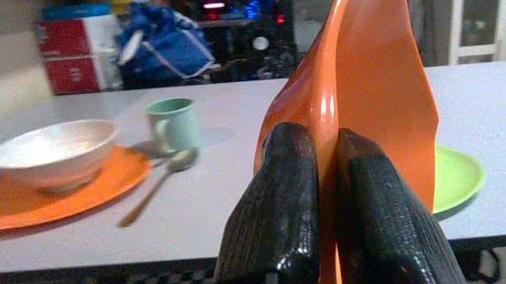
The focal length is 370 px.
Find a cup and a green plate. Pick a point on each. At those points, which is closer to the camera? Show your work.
Cup: pixel (173, 120), depth ≈ 57.1 cm
Green plate: pixel (460, 176), depth ≈ 45.2 cm
Depths: 45.2 < 57.1
Closer: green plate
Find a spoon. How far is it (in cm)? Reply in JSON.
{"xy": [185, 158], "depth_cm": 56.5}
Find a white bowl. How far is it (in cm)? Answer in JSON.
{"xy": [57, 164], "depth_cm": 45.9}
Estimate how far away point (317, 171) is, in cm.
7.9
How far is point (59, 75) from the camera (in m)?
1.031
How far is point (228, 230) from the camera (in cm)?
6.5
